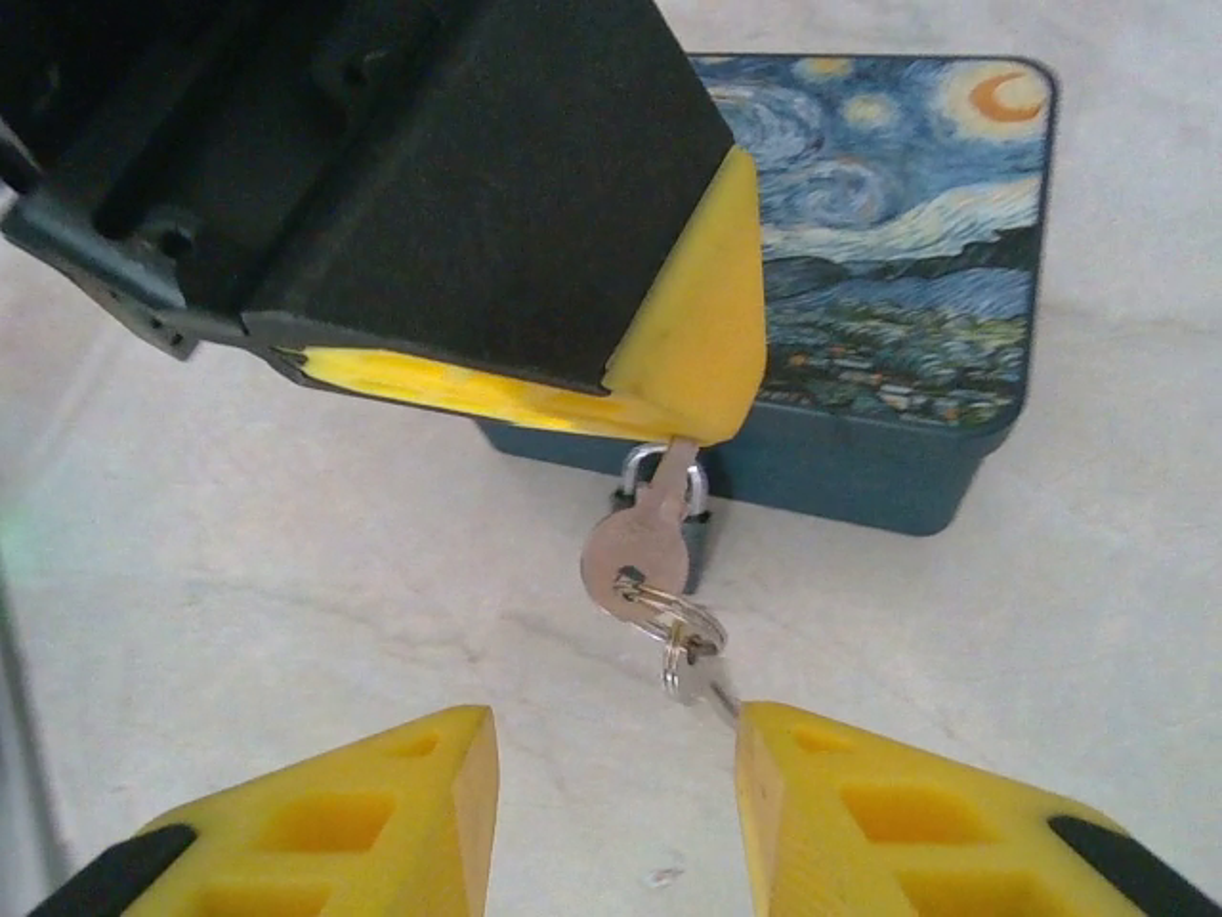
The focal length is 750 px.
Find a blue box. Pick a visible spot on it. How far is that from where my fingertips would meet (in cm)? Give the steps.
Where the fingertips would meet: at (614, 744), depth ≈ 9.3 cm
Blue box: at (898, 268), depth ≈ 19.5 cm
Forward = object depth - fingertip depth = 19.5 - 9.3 = 10.2 cm
Right of the fingertips ≈ 7.6 cm
Down from the fingertips ≈ -8.5 cm
Straight-line distance = sqrt(forward^2 + right^2 + down^2) = sqrt(10.2^2 + 7.6^2 + (-8.5)^2) = 15.3 cm
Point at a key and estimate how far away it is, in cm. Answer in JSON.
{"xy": [625, 554], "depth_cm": 10.9}
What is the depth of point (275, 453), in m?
0.311
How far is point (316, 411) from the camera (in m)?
0.316
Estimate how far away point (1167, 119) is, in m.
0.287
